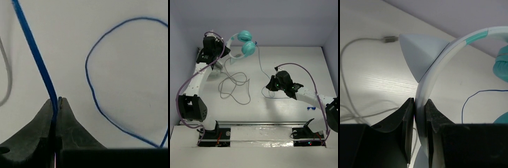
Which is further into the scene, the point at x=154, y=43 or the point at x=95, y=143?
The point at x=154, y=43, I'd say.

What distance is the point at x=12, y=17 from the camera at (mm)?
I'd say 275 mm.

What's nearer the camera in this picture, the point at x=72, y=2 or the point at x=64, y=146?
The closer one is the point at x=64, y=146.

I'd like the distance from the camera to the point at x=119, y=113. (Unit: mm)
237 mm, roughly.

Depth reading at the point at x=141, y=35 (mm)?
Around 220 mm.

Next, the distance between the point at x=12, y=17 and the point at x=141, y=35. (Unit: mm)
Estimated: 148 mm.

